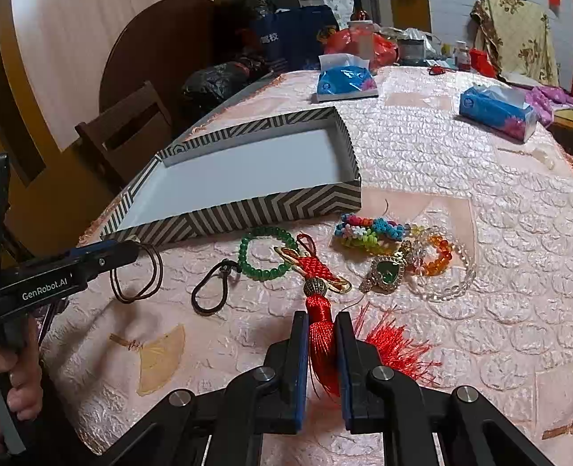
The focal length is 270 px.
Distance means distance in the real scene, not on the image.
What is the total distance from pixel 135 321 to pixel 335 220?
0.225 m

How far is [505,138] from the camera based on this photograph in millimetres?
316

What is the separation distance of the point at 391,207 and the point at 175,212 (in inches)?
10.69

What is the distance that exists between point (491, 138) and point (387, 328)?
36.6cm

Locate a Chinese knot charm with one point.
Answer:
(313,263)

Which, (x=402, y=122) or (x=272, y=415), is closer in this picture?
(x=272, y=415)

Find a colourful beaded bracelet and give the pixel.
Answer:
(370, 238)

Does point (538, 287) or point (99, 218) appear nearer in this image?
point (538, 287)

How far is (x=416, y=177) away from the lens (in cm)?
28.6

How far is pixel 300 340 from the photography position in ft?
0.301

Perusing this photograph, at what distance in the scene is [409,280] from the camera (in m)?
0.197

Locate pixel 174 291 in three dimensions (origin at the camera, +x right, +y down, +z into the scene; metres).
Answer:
(-0.111, 0.056, 0.250)

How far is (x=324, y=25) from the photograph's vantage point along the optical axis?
73.9cm

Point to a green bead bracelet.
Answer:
[266,258]

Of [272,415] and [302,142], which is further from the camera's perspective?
[302,142]

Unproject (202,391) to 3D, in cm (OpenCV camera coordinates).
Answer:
(-6.6, 11.5, 17.2)

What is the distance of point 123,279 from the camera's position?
285 millimetres

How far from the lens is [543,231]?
18.6cm

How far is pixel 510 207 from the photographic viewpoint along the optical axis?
0.218 meters

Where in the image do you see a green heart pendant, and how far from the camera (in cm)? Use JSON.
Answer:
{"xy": [386, 272], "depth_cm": 19.9}

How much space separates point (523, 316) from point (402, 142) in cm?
28.7
